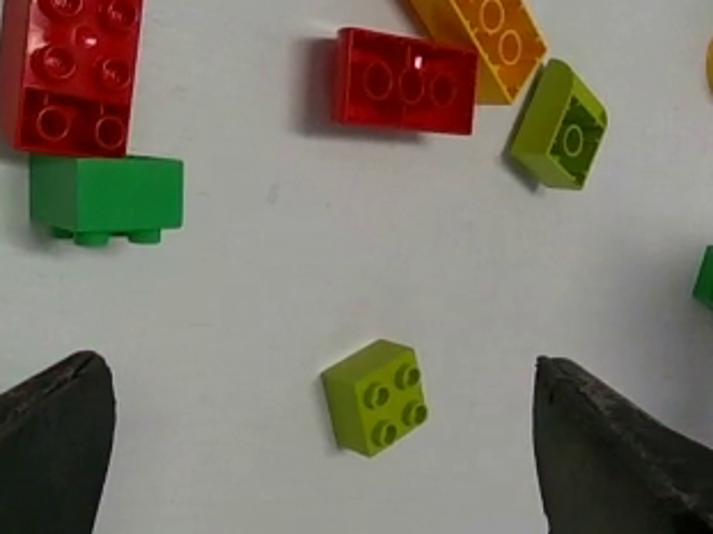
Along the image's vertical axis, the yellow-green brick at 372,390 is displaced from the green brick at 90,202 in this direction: down.
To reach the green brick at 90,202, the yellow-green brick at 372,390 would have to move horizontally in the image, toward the left.
